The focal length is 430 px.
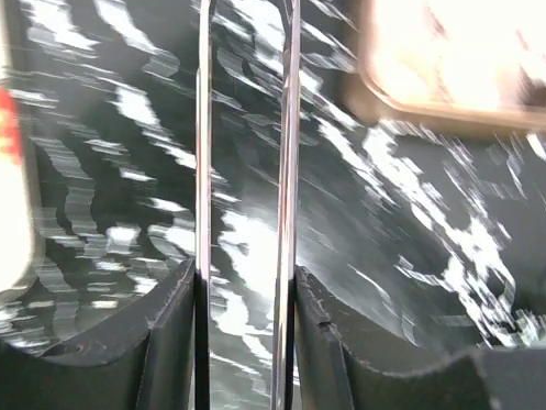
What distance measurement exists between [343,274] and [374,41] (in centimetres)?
18.1

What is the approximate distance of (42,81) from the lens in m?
0.329

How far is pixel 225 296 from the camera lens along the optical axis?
0.337 meters

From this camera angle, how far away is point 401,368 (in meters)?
0.064

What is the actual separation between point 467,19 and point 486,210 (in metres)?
0.154

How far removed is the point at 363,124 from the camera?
0.356m

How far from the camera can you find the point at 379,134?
357 millimetres

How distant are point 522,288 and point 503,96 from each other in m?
0.160

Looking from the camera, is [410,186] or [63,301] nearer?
[63,301]

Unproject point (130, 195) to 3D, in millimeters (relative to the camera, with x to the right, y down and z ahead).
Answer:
(-112, -8, 332)

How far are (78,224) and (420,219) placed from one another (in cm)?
27.5

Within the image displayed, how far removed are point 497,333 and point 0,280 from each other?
1.307 feet

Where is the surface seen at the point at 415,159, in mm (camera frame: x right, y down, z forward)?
(117, -37, 360)

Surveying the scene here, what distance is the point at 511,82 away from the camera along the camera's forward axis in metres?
0.350

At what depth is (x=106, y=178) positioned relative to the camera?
331 mm

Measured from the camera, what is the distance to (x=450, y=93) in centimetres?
34.9

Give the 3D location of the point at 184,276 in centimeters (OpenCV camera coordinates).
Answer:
(-2.6, 2.1, 12.5)

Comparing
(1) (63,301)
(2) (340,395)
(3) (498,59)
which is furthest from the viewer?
(3) (498,59)

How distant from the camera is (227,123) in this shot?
1.128ft

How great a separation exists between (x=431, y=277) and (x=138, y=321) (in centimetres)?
31.3

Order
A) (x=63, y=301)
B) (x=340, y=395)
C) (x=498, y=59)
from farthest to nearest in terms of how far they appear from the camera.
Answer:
(x=498, y=59) → (x=63, y=301) → (x=340, y=395)

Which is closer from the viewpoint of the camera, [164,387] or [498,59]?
[164,387]

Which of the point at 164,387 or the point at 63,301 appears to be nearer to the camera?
the point at 164,387
